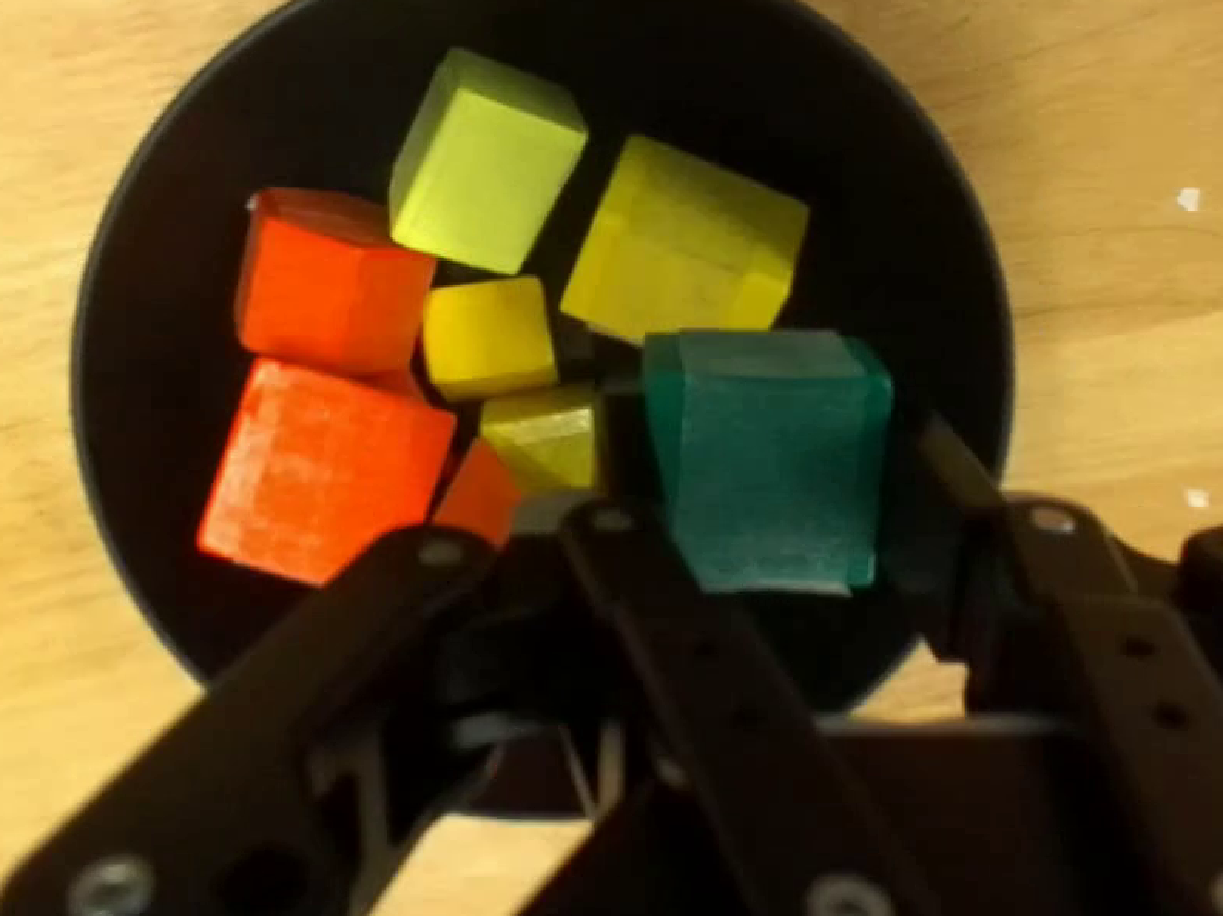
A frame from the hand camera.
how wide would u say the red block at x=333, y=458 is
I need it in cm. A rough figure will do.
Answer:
It's about 4 cm across.
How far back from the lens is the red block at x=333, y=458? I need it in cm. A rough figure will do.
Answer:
21 cm or so.
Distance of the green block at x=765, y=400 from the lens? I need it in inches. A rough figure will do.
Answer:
I'd estimate 6 in.
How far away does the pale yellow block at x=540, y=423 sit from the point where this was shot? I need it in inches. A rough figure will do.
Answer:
9 in from the camera.
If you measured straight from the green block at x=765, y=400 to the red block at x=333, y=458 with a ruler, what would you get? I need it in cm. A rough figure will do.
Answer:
My estimate is 9 cm.
